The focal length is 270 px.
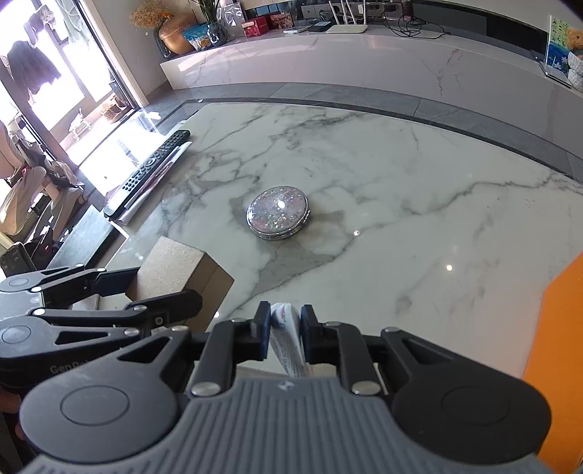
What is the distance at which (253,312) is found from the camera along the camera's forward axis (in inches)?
10.12

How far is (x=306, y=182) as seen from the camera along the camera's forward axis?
1.099ft

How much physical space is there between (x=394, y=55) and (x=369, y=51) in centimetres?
12.6

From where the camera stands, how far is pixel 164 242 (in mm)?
198

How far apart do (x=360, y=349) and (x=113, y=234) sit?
1.425 ft

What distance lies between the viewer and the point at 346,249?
0.27m

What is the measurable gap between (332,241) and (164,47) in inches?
93.21

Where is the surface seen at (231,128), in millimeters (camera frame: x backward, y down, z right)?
(-467, -217, -105)

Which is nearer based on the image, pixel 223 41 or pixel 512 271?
pixel 512 271

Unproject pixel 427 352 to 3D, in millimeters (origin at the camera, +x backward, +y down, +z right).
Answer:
(-74, 34, 45)

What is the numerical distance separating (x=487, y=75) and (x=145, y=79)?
2576mm

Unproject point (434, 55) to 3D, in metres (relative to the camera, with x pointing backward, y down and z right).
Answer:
(-0.846, -0.823, 0.639)

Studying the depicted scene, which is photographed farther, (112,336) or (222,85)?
(222,85)

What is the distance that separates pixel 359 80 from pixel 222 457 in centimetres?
149.7

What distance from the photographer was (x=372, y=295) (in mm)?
237

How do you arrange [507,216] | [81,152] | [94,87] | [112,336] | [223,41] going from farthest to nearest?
1. [94,87]
2. [81,152]
3. [223,41]
4. [507,216]
5. [112,336]

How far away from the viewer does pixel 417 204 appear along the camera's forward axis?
277 mm

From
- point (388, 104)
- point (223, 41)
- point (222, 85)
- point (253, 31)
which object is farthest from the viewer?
point (222, 85)

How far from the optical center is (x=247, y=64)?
4.770 ft

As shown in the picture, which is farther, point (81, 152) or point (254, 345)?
point (81, 152)

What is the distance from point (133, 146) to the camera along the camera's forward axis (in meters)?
1.61

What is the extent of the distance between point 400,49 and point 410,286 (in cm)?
121.1

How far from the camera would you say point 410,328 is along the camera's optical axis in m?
0.21
